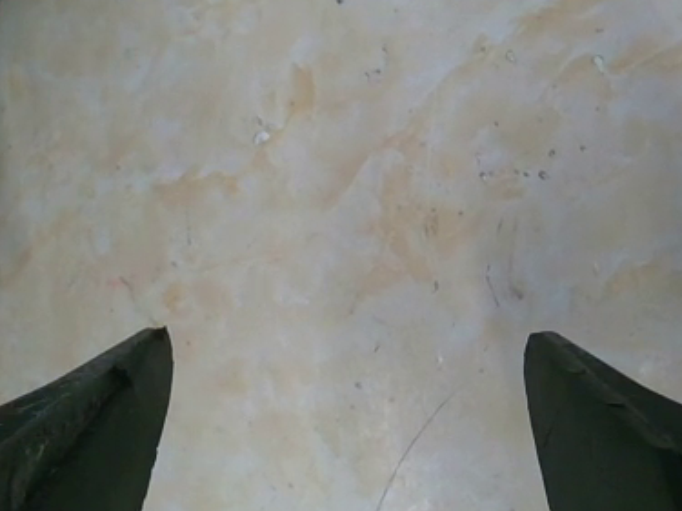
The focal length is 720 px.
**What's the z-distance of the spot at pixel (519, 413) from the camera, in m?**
Approximately 0.24 meters.

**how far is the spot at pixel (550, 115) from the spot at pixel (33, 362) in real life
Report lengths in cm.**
30 centimeters

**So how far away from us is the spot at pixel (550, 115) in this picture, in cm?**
I'd say 24 centimeters.

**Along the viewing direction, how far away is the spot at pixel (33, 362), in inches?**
15 inches from the camera.

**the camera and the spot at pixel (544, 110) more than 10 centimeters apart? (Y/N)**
Y.

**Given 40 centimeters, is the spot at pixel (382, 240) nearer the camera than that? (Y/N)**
Y.

